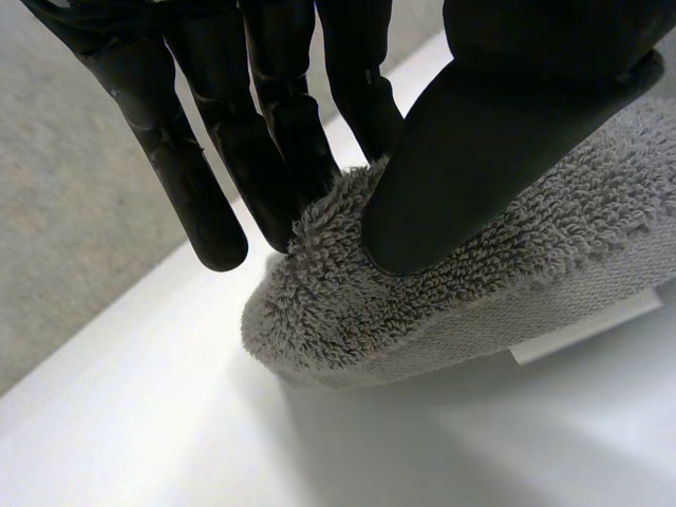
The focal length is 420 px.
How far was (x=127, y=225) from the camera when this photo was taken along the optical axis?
22.73 inches

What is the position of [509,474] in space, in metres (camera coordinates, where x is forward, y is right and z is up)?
(0.187, 0.078, -0.099)

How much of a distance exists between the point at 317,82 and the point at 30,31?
0.384m

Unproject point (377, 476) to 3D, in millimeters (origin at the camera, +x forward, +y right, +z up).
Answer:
(222, 21, -119)

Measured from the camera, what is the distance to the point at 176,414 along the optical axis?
1.166 feet

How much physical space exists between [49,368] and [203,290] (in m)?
0.244

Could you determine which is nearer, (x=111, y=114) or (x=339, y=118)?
(x=111, y=114)

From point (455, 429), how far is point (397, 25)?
2.406 ft

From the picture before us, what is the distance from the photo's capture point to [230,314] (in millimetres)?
425

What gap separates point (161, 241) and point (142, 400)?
275 millimetres

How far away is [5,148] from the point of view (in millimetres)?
495

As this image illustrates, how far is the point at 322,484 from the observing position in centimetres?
23.7

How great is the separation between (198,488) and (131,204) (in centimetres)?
42.0

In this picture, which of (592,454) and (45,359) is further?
(45,359)

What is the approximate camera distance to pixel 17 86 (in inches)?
19.28

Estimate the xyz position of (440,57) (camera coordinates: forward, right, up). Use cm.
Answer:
(68.3, 16.9, 33.1)

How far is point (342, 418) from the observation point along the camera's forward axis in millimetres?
261

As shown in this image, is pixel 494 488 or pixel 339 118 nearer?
pixel 494 488

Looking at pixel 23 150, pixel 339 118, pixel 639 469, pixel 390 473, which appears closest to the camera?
pixel 639 469

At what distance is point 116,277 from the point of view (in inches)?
22.92

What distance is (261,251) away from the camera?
0.490m

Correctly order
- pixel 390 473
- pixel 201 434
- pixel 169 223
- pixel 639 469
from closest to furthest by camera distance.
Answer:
pixel 639 469
pixel 390 473
pixel 201 434
pixel 169 223

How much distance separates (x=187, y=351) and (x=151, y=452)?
10.2 centimetres
